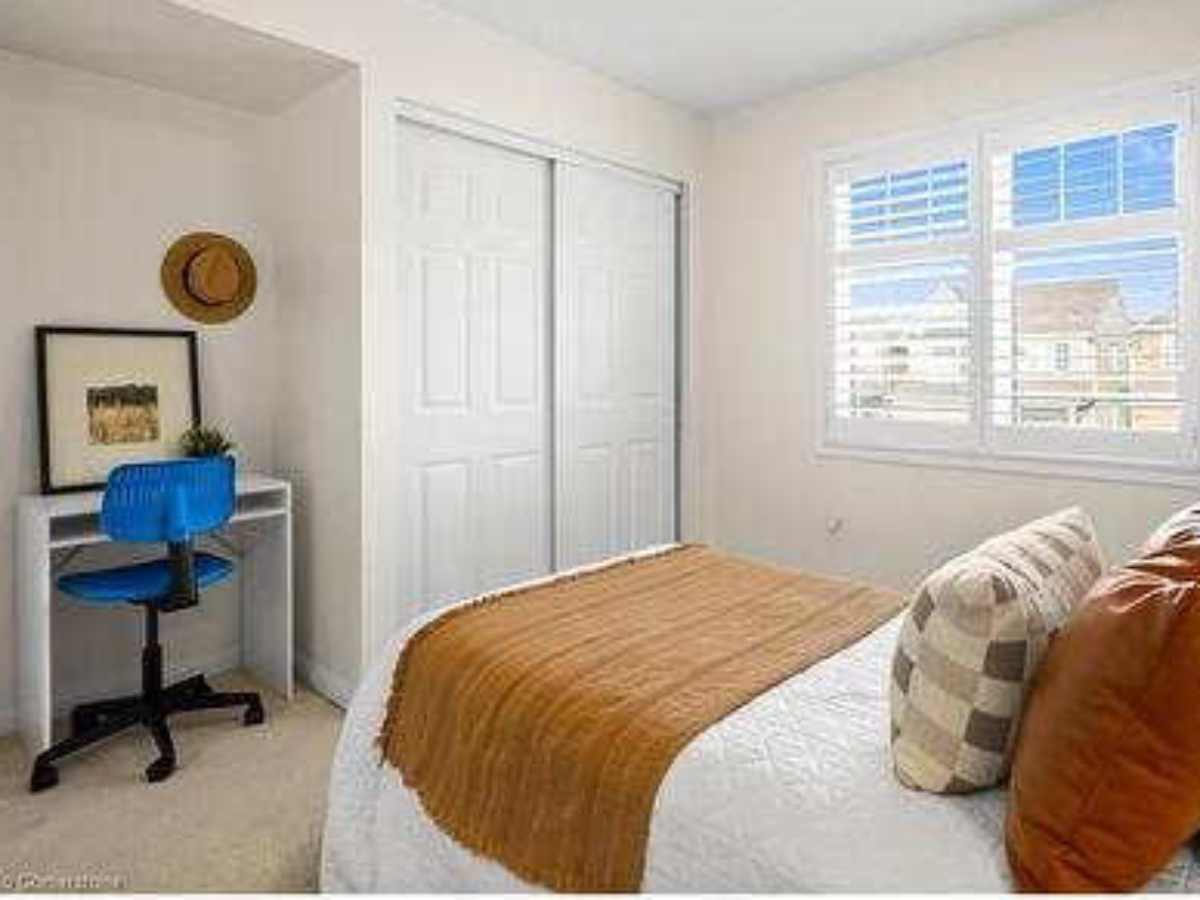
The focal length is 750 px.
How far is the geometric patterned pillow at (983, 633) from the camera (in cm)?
103.9
